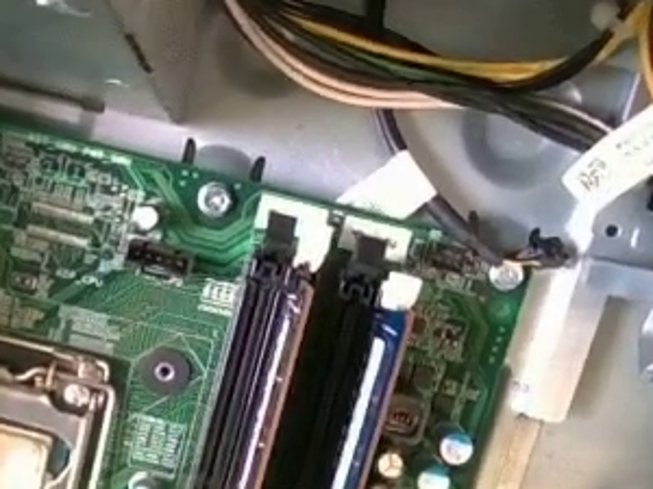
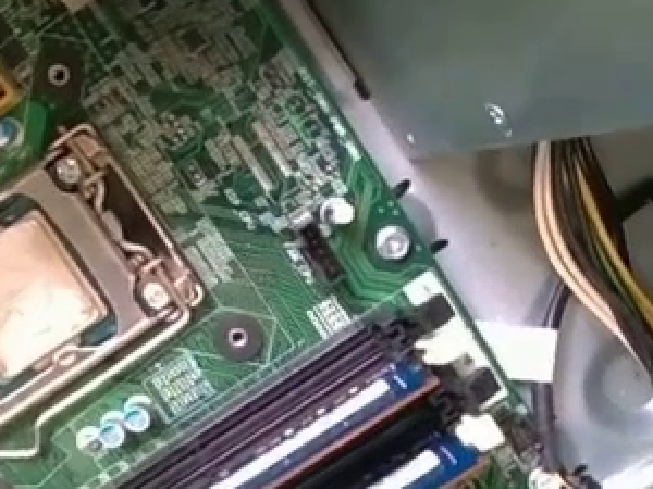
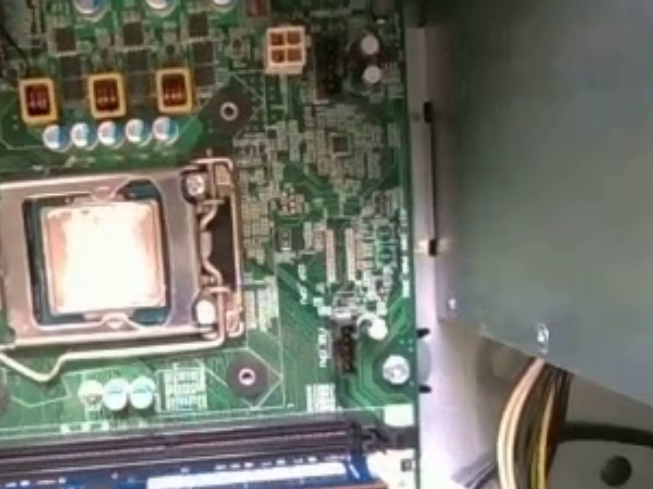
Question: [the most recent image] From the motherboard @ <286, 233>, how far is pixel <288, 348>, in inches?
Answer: 1.3

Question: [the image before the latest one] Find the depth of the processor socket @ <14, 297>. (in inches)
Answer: 7.7

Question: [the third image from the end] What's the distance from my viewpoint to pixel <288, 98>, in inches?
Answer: 8.5

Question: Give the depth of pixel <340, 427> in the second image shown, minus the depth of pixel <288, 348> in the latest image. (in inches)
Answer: -2.1

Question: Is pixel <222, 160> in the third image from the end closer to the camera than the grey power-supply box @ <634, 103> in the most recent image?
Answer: no

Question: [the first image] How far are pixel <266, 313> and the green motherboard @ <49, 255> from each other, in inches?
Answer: 2.1

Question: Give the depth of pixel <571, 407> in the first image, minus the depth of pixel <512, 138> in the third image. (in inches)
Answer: 1.4

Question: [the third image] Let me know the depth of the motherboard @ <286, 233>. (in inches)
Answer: 9.7

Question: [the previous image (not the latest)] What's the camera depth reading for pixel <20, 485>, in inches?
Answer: 8.0

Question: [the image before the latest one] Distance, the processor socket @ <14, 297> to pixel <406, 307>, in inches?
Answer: 3.6

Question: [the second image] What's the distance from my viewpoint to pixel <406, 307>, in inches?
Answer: 7.9

